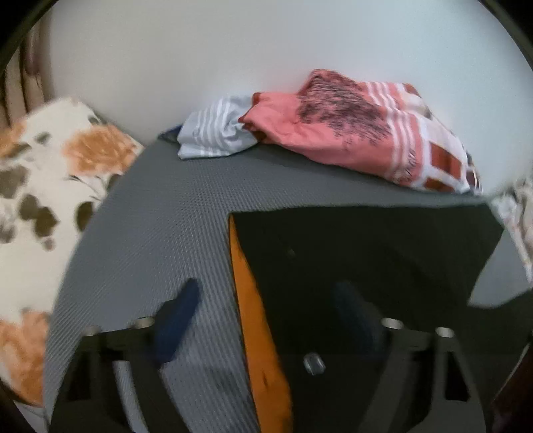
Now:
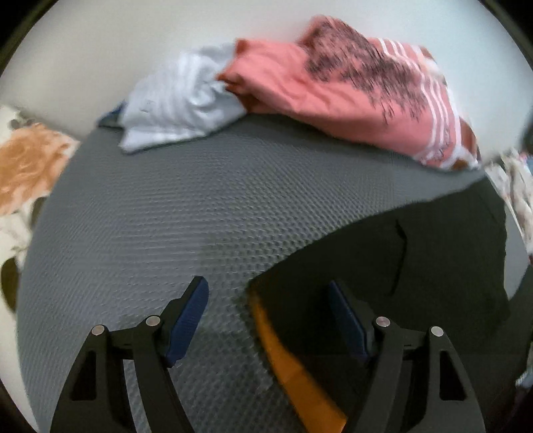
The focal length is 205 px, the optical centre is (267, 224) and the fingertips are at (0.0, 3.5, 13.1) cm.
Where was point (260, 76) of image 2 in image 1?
[262, 121]
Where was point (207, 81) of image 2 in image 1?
[233, 121]
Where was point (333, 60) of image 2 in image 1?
[314, 107]
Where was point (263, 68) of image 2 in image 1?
[265, 115]
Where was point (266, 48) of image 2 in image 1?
[271, 100]
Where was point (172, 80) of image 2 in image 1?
[212, 118]
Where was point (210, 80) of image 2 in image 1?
[235, 120]
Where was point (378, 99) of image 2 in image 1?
[342, 133]
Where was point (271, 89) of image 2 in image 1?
[269, 129]
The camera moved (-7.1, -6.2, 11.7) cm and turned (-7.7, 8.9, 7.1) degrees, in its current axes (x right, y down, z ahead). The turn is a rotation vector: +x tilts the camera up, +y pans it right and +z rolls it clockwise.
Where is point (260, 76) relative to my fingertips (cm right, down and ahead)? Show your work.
Same point in image 1: (262, 121)
Lens distortion: noticeable, but triangulation still works here
Without the rotation = (262, 121) rotated by (7.7, -8.9, -7.1) degrees = (212, 85)
Parallax in x = 212 − 260 = -48 px
Pixels from centre = 212 − 267 = -55 px
Depth = (focal length × move right − pixels from centre × move ahead) / parallax = (205 × (-7.1) − (-55) × 11.7) / (-48) = (-1455.5 − (-643.5)) / (-48) = -812 / (-48) = 16.9 cm
Right of the camera ≈ -0.7 cm
Down from the camera ≈ -15.0 cm
Offset = (right, down, depth) − fingertips = (-0.7, -15.0, 16.9) − (0.0, 3.5, 13.1) = (-0.7, -18.5, 3.8) cm
If I closed now, would that point be between the fingertips? no
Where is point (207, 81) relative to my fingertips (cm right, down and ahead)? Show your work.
Same point in image 1: (233, 121)
Lens distortion: too large to triangulate
Depth by eye ≈ 17.3 cm
Right of the camera ≈ -6.3 cm
Down from the camera ≈ -15.3 cm
Offset = (right, down, depth) − fingertips = (-6.3, -15.3, 17.3) − (0.0, 3.5, 13.1) = (-6.3, -18.8, 4.2) cm
If I closed now, would that point be between the fingertips? no
